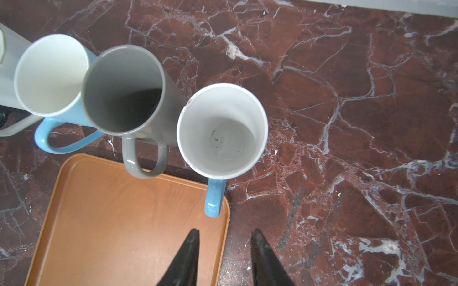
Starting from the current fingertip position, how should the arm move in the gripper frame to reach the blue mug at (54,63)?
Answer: left: 19.1 centimeters, up: 8.2 centimeters, forward: 14.6 centimeters
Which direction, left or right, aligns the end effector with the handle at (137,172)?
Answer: left
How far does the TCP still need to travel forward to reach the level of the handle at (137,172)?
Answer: 6.8 centimeters
